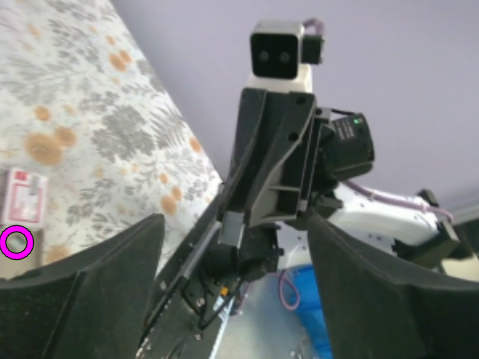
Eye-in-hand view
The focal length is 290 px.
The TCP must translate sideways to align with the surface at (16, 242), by 23 centimeters left.
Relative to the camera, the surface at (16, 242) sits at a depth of 30 centimeters.
